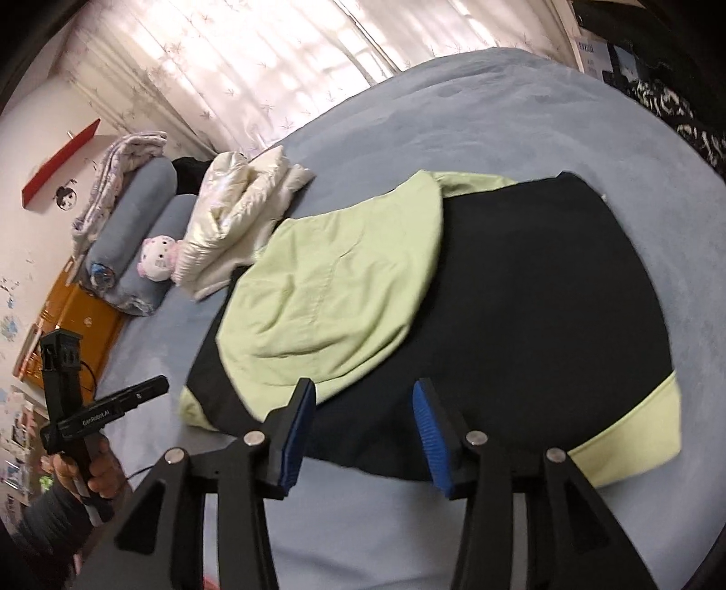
Is the surface at [545, 431] in excess of 27 centimeters from the lens? no
the surface at [314, 151] further from lens than the black cloth seen at [521, 295] yes
Tell me the distance between the camera and the surface at [380, 207]. In centimetres, please. 32 centimeters
